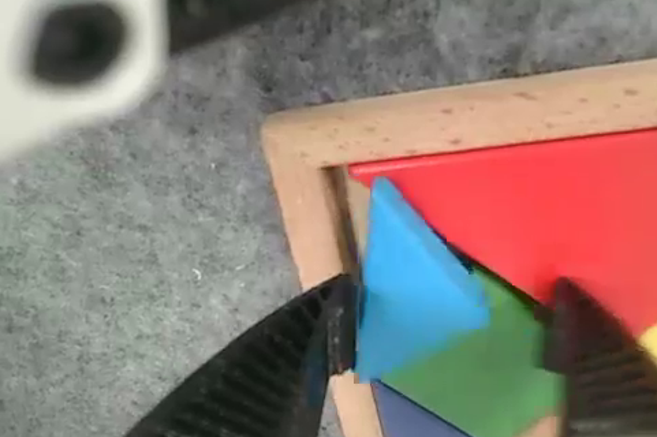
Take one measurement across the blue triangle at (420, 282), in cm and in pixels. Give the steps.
Physical size ≈ 2.3 cm
Edges: (364, 278), (481, 287)
Size in pixels = √((481 - 364)² + (287 - 278)²) = 117 px
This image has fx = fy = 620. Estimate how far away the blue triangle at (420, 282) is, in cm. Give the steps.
Depth = focal length × physical size / size in pixels = 620 × 2.3 / 117 = 12.2 cm
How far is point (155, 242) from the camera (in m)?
0.14
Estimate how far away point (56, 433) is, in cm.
17.3
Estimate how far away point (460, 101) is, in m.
0.11
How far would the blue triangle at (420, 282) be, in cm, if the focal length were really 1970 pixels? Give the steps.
Depth = focal length × physical size / size in pixels = 1970 × 2.3 / 117 = 38.7 cm
